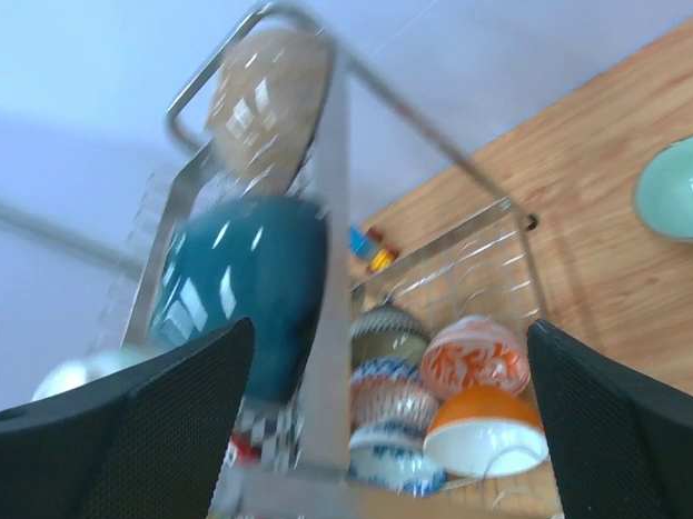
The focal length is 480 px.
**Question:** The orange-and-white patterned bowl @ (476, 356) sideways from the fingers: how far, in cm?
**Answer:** 8.2 to the right

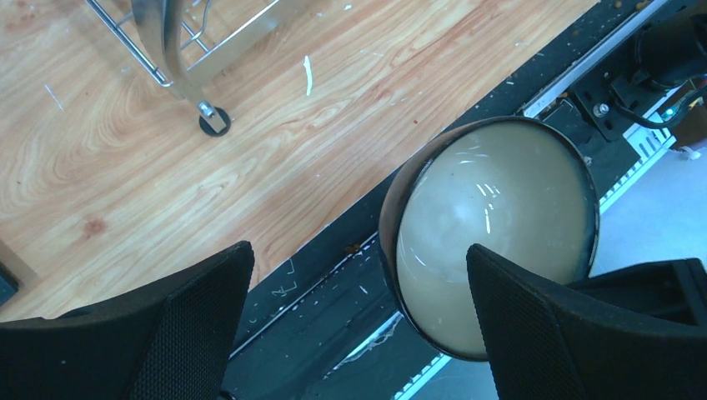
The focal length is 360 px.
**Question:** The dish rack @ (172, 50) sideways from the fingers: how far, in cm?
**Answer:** 8.2 to the left

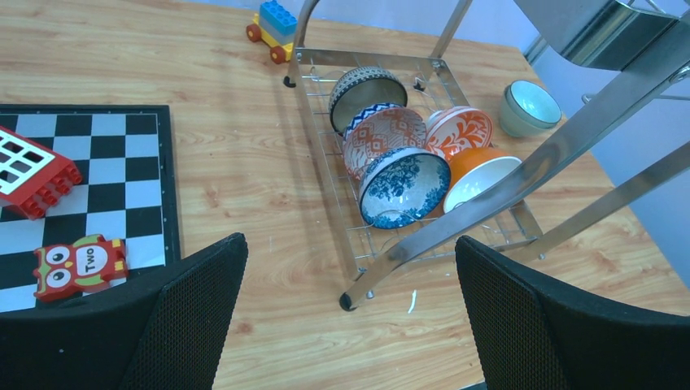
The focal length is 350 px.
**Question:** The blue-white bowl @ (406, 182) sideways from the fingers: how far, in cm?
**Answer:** 7.0 to the right

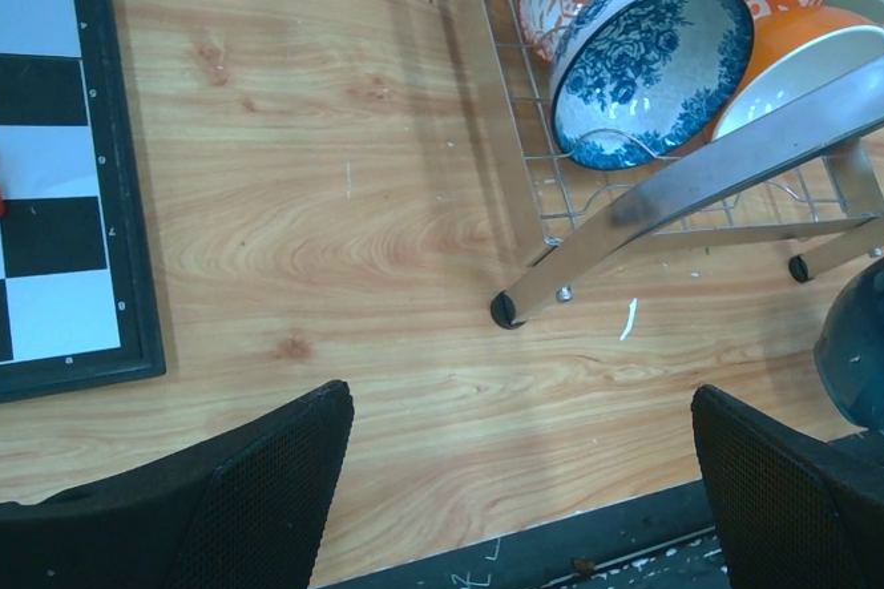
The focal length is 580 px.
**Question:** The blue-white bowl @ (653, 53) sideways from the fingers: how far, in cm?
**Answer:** 7.7 to the right

